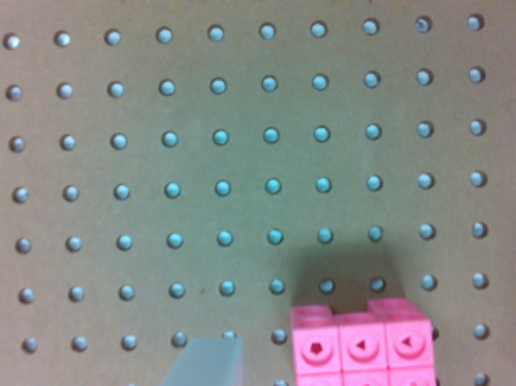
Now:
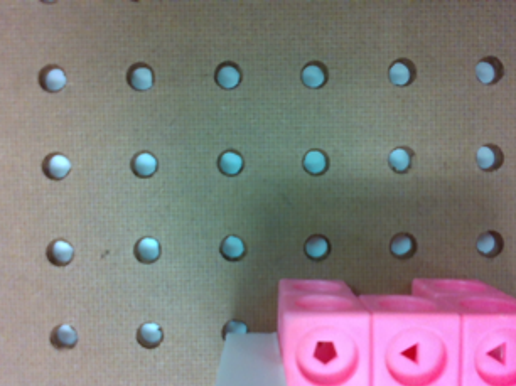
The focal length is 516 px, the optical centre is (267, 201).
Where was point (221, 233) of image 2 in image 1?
[270, 278]
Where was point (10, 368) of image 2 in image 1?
[147, 359]
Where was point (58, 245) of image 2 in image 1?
[175, 285]
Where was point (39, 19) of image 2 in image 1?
[164, 157]
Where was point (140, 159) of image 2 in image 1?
[222, 235]
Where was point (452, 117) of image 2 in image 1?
[405, 208]
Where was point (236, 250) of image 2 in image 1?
[279, 287]
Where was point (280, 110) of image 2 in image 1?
[304, 206]
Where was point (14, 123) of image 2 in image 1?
[150, 216]
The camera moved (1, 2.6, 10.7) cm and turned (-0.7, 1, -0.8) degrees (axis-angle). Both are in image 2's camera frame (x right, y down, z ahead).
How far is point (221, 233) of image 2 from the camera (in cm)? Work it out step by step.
Match in image 1: (270, 278)
Lens distortion: small
Corrected for the turn = (270, 278) rotated by (0.7, -1, 0.8) degrees = (260, 272)
Shift in x = 260 − 221 = 39 px
Pixels from centre = 260 − 267 = -7 px
Depth = (focal length × move right − pixels from centre × move ahead) ÷ shift = (516 × 1 − (-7) × 10.7) ÷ 39 = (516 − (-74.9)) ÷ 39 = 590.9 ÷ 39 = 15.2 cm
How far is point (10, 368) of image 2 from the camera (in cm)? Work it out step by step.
Match in image 1: (147, 359)
Lens distortion: small
Corrected for the turn = (147, 359) rotated by (0.7, -1, 0.8) degrees = (136, 351)
Shift in x = 136 − 10 = 126 px
Pixels from centre = 136 − 267 = -131 px
Depth = (focal length × move right − pixels from centre × move ahead) ÷ shift = (516 × 1 − (-131) × 10.7) ÷ 126 = (516 − (-1401.7)) ÷ 126 = 1917.7 ÷ 126 = 15.2 cm
